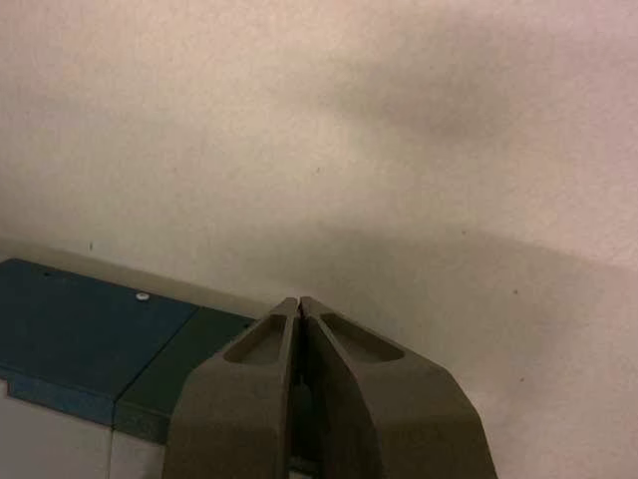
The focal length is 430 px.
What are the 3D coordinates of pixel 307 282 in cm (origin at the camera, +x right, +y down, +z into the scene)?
(-0.6, 1.9, 18.5)

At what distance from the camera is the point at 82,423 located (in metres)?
0.12

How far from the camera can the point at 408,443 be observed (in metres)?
0.07

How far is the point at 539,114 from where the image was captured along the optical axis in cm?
16.3

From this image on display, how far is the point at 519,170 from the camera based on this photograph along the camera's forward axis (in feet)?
0.55

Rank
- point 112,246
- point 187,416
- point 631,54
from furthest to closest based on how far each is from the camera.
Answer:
point 112,246 > point 631,54 > point 187,416

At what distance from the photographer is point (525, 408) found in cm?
18.8

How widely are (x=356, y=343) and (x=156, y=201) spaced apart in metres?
0.12

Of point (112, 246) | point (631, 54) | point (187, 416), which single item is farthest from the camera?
point (112, 246)

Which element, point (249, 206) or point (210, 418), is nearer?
point (210, 418)

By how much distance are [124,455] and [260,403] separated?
75mm

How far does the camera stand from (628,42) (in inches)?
6.13

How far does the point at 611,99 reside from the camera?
16.0 cm

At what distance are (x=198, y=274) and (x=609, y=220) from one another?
6.47 inches

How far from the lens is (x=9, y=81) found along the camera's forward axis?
17.8cm

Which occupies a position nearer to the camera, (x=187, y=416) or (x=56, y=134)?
(x=187, y=416)

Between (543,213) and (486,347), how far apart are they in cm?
5.9

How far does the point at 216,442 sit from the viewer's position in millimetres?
68

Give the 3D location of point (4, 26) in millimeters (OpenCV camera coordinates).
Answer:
(-139, -95, 172)

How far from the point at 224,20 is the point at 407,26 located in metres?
0.07

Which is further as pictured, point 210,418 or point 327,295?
point 327,295

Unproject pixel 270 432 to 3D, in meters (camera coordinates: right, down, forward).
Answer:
(-0.008, 0.032, 0.069)

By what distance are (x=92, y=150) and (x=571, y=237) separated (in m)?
0.20
